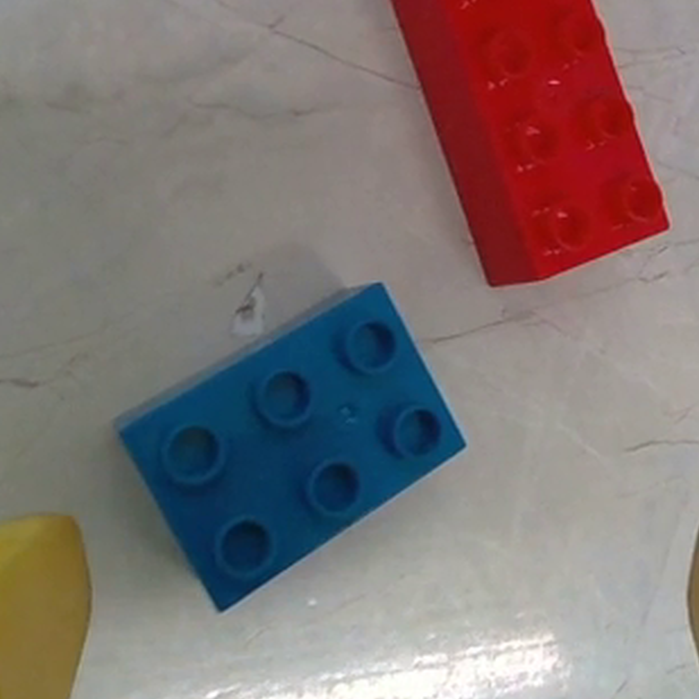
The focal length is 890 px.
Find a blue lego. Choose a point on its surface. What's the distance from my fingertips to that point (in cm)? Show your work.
Where the fingertips would meet: pixel (390, 565), depth ≈ 9.3 cm
Blue lego: pixel (297, 435), depth ≈ 14.0 cm
Forward = object depth − fingertip depth = 14.0 − 9.3 = 4.7 cm
Right of the fingertips ≈ -1.4 cm
Down from the fingertips ≈ -0.3 cm
Straight-line distance = √(forward² + right² + down²) = √(4.7² + (-1.4)² + (-0.3)²) = 4.9 cm
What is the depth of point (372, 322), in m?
0.144
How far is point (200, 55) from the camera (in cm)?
16.1
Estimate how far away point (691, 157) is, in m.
0.197
